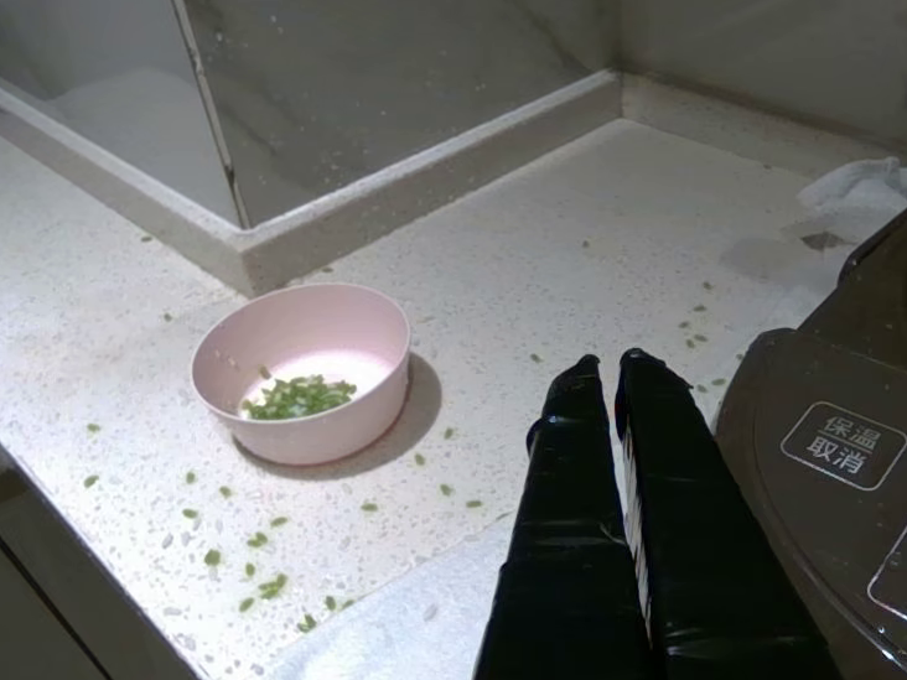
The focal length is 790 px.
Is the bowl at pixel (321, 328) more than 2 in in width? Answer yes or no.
Yes.
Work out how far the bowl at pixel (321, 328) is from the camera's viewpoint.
0.477 m.
